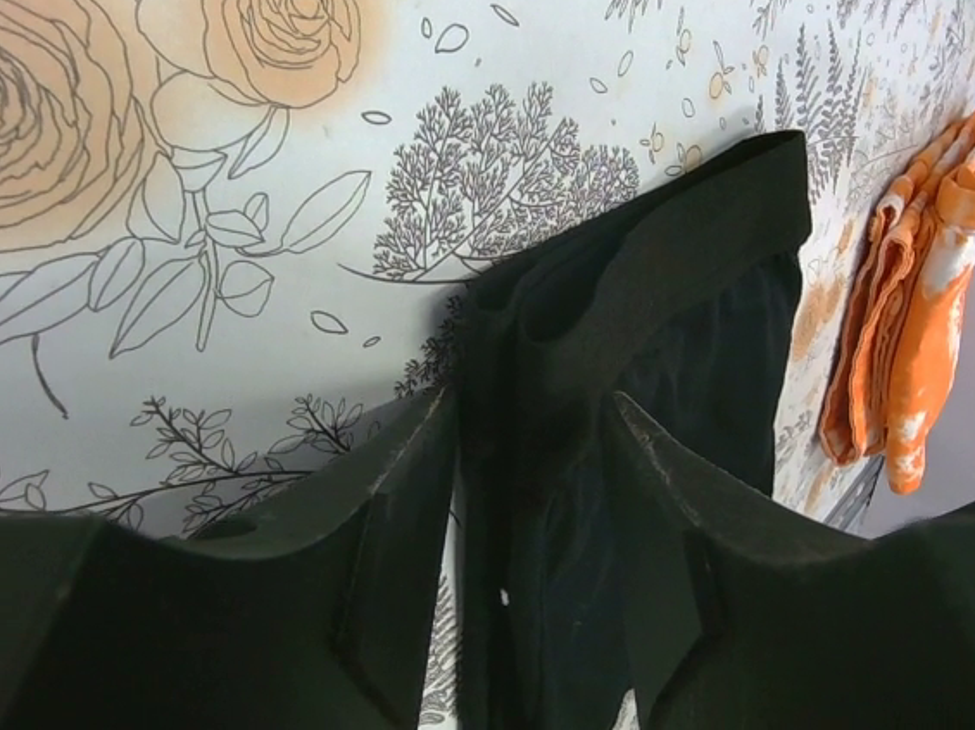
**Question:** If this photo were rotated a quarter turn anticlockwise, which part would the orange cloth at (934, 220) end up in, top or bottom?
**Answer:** top

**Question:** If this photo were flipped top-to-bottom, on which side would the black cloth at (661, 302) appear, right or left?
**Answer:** right

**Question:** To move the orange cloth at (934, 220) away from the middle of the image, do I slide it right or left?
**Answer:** right

